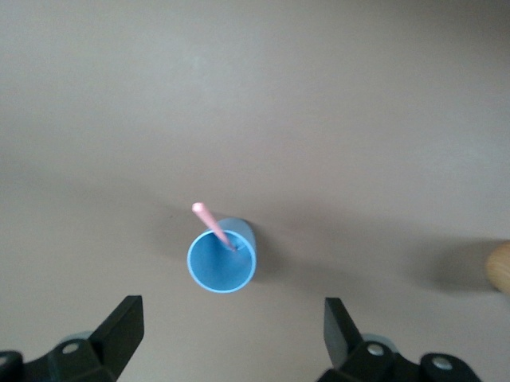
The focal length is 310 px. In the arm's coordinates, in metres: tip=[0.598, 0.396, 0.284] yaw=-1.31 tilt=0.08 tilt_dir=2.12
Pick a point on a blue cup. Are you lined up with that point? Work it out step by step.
Blue cup: pixel (220, 270)
Going straight down, the gripper lands at: (262, 206)
Gap right in the image ≈ -0.055 m
Gap up in the image ≈ -0.077 m
Image right, in the arm's axes = (cos(yaw), sin(yaw)) = (cos(-1.31), sin(-1.31)) = (0.258, -0.966)
Image up, in the arm's axes = (-sin(yaw), cos(yaw)) = (0.966, 0.258)
Move = gap right × image right + gap up × image up = -0.055 × (0.258, -0.966) + (-0.077) × (0.966, 0.258) = (-0.089, 0.033) m
Goal = tip + move = (0.598, 0.396) + (-0.089, 0.033) = (0.509, 0.429) m
Length of the move = √((-0.089)² + 0.033²) = 0.095 m
Lined up (within 0.02 m)? 0.095 ≥ 0.02, so no
